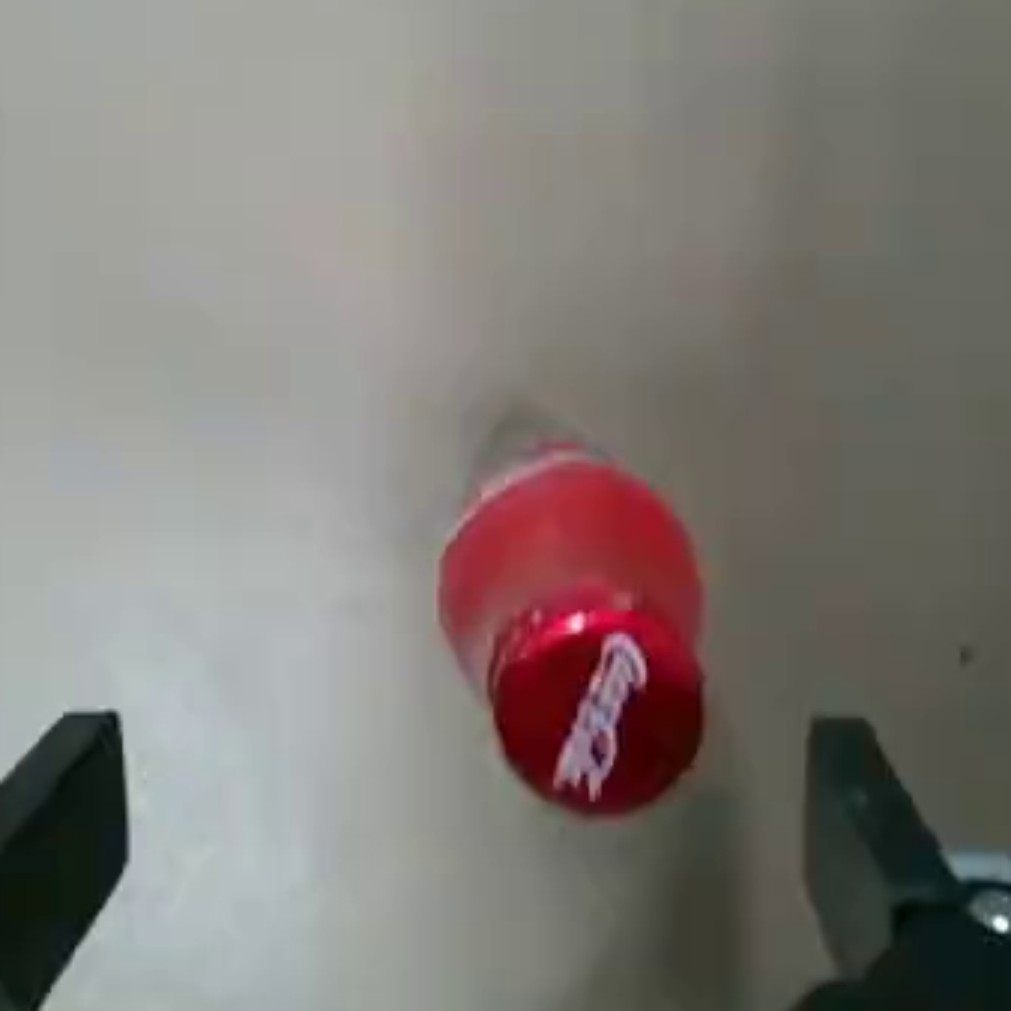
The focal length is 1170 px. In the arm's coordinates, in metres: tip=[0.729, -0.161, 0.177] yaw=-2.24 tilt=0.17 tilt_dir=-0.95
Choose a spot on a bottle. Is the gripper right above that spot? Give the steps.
Bottle: at (566, 572)
Spot straight below the gripper: (473, 739)
Error right in the picture ~ 0.013 m
Error up in the picture ~ 0.022 m
Picture right, in the arm's axes = (cos(yaw), sin(yaw)) = (cos(-2.24), sin(-2.24)) = (-0.620, -0.784)
Picture up, in the arm's axes = (-sin(yaw), cos(yaw)) = (0.784, -0.620)
Move = error right * picture right + error up * picture up = 0.013 * (-0.620, -0.784) + 0.022 * (0.784, -0.620) = (0.009, -0.024) m
New position = tip + move = (0.729, -0.161) + (0.009, -0.024) = (0.738, -0.185) m
Length of the move = sqrt(0.009**2 + (-0.024)**2) = 0.026 m
Lined up (within 0.02 m)? 0.026 >= 0.02, so no
